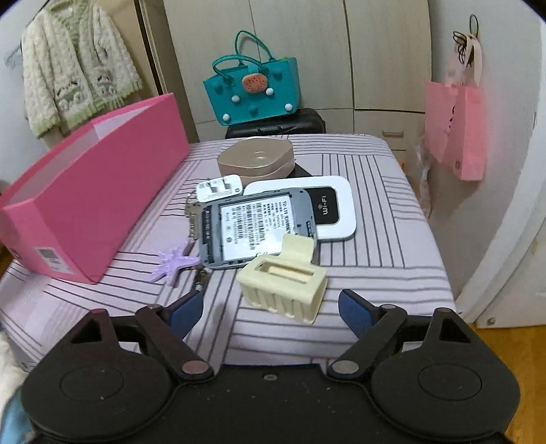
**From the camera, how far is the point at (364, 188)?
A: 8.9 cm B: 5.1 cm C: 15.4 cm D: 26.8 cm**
D

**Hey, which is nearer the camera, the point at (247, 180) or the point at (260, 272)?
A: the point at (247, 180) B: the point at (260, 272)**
B

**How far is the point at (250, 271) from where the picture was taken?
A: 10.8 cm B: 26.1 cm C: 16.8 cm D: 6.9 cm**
C

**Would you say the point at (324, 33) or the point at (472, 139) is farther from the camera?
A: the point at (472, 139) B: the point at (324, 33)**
B

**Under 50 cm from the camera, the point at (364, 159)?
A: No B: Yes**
B

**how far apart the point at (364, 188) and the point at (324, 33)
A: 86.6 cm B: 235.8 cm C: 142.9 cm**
A

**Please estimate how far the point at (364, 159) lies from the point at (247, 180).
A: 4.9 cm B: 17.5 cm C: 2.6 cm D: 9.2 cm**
B

